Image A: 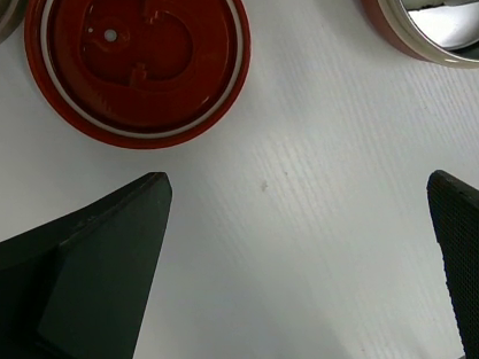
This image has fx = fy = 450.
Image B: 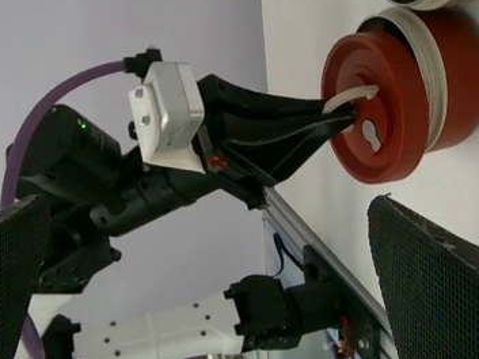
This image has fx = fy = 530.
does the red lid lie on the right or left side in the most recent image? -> right
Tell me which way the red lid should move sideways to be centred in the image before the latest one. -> right
